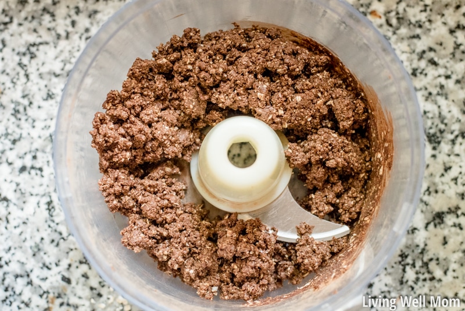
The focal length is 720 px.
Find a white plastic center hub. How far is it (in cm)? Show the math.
Position in the image: (238, 179)
Edges: (197, 188), (286, 142)
Span in pixels = √((286 - 197)² + (188 - 142)²) = 100 px
True span ≈ 4.8 cm
Distance = focal length × true span / span in pixels = 720 × 4.8 / 100 = 34.6 cm
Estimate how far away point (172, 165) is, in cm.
35.4
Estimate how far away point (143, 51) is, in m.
0.352
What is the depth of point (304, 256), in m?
0.346
